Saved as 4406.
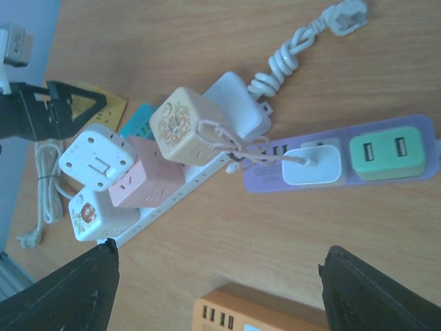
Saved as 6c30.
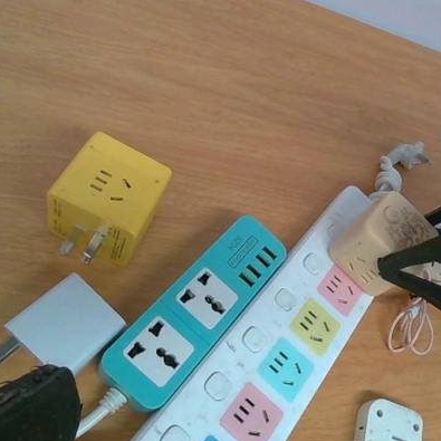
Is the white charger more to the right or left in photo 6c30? Left
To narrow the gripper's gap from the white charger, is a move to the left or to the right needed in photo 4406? Left
